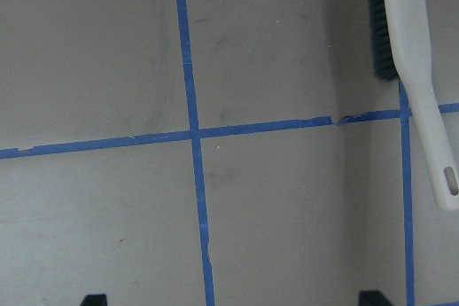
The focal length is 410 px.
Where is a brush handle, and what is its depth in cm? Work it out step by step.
Location: (441, 166)
Endpoints: (419, 84), (453, 210)
Size in pixels = sqrt((453 - 419)^2 + (210 - 84)^2) = 131 px
Physical size: about 12.4 cm
Distance from the camera = focal length * physical size / size in pixels = 410 * 12.4 / 131 = 38.8 cm
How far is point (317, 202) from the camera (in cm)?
46.8
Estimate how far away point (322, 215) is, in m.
0.47
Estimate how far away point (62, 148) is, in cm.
44.1
